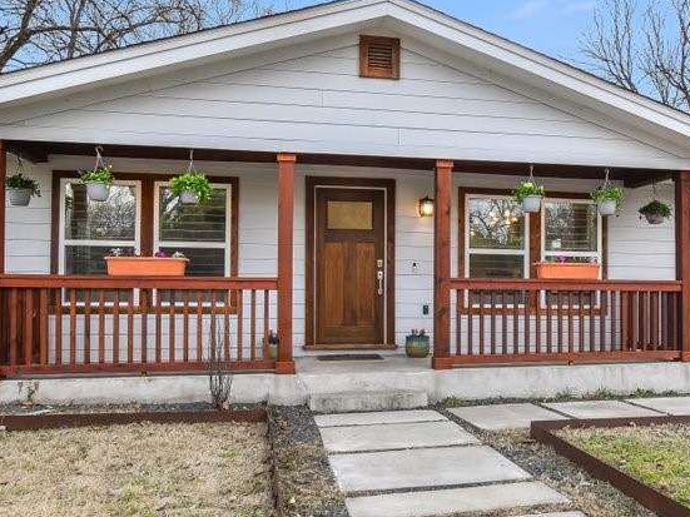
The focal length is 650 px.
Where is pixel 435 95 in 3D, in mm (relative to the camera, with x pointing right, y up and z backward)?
(929, 1635, -6518)

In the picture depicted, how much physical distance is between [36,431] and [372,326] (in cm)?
371

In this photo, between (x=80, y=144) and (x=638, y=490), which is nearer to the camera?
(x=638, y=490)

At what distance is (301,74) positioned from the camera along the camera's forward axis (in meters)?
6.43

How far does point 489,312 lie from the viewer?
690 cm

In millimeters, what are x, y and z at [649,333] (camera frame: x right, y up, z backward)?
(3353, -828, -6733)

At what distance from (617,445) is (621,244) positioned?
420 cm

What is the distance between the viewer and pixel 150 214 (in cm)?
750

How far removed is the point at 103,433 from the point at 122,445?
0.44m

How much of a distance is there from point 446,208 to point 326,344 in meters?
2.36

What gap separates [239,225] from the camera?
24.8ft

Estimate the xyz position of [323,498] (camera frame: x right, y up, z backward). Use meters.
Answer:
(-0.10, -1.30, -3.53)

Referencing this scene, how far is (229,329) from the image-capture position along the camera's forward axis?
22.6ft

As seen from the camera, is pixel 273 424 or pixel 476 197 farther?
pixel 476 197

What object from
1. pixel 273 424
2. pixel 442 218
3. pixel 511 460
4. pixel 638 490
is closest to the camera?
pixel 638 490

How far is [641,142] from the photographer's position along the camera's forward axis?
665 cm

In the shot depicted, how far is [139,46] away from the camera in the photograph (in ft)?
19.5

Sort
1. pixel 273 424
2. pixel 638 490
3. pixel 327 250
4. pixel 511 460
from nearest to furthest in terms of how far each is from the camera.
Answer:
1. pixel 638 490
2. pixel 511 460
3. pixel 273 424
4. pixel 327 250

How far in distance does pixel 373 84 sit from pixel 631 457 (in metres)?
4.23

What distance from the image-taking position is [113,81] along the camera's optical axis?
6.10m

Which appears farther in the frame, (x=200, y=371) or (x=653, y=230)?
(x=653, y=230)

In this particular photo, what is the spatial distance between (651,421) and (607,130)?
3.23m

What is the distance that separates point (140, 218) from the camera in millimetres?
7492
